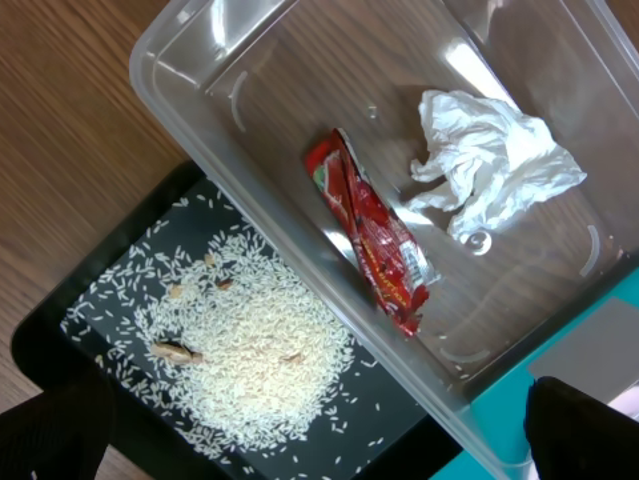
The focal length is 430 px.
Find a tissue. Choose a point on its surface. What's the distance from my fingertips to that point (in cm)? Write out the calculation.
Where the fingertips would meet: pixel (319, 394), depth ≈ 9.5 cm
Tissue: pixel (494, 162), depth ≈ 24.5 cm
Forward = object depth - fingertip depth = 24.5 - 9.5 = 15.0 cm
Right of the fingertips ≈ 9.8 cm
Down from the fingertips ≈ -7.9 cm
Straight-line distance = √(forward² + right² + down²) = √(15.0² + 9.8² + (-7.9)²) = 19.6 cm
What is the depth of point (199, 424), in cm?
32.7
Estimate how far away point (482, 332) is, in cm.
32.9
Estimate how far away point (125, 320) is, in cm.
30.6
